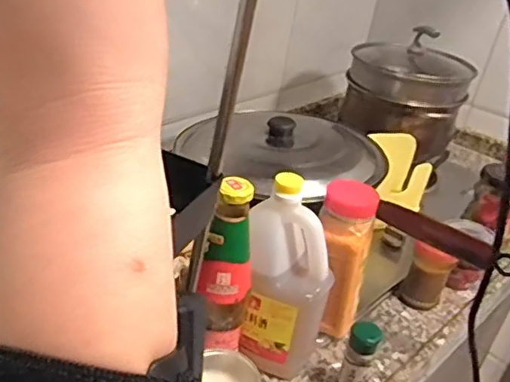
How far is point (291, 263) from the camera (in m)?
0.64
